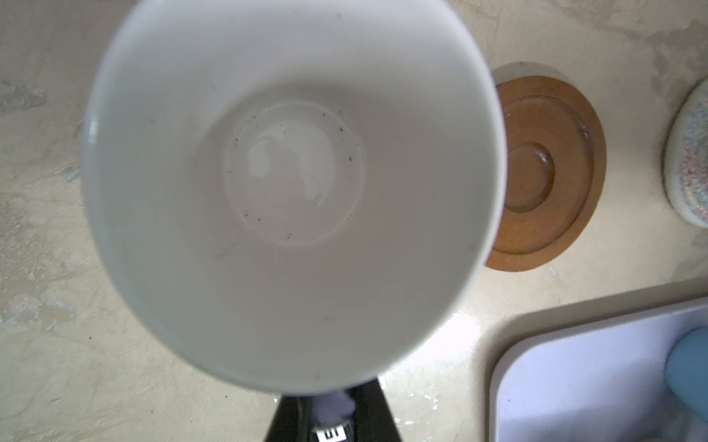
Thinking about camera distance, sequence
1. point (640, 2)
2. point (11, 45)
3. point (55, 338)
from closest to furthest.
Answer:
point (11, 45), point (55, 338), point (640, 2)

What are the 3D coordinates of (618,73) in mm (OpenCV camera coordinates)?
(168, -88, 189)

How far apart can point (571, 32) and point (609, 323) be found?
7.34 inches

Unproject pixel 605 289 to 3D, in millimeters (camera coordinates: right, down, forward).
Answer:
(184, 47, 223)

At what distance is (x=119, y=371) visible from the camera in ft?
0.520

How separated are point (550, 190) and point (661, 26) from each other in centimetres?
12.0

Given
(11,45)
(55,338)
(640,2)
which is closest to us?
(11,45)

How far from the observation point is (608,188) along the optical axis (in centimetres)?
20.5

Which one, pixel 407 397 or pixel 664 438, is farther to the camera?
pixel 664 438

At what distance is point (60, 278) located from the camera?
141 millimetres

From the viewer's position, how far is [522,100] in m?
0.167

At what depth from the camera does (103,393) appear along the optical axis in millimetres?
159

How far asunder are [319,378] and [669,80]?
0.917ft

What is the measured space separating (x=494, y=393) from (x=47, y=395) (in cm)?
27.7

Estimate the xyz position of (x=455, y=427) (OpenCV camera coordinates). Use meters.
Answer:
(0.074, 0.142, 0.220)

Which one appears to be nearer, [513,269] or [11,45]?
[11,45]

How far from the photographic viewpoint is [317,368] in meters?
0.068

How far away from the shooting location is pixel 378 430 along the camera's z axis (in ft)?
0.213

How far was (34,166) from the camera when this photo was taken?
5.07 inches

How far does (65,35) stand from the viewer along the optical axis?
0.121 m

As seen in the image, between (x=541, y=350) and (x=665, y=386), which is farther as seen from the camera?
(x=665, y=386)

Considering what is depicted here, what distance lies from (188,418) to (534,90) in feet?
0.908

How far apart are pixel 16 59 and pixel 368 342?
0.195 metres
